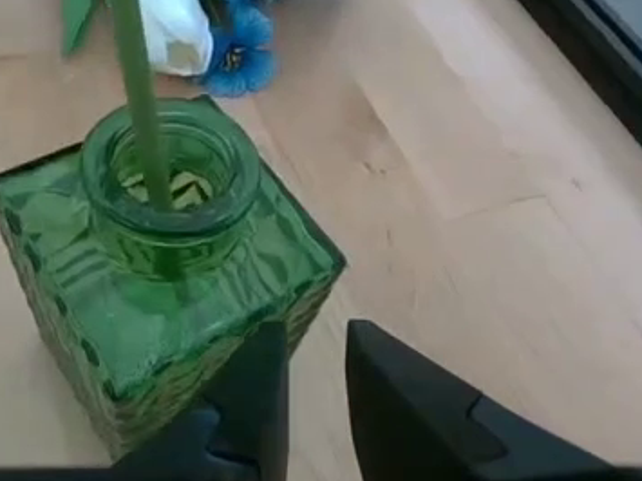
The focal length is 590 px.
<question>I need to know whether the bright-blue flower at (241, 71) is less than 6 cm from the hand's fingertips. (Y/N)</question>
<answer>N</answer>
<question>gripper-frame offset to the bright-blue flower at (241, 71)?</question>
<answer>left 1.9 cm, up 3.9 cm, forward 14.0 cm</answer>
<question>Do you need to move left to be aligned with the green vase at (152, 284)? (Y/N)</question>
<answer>Y</answer>
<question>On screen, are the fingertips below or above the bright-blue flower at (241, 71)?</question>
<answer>below</answer>
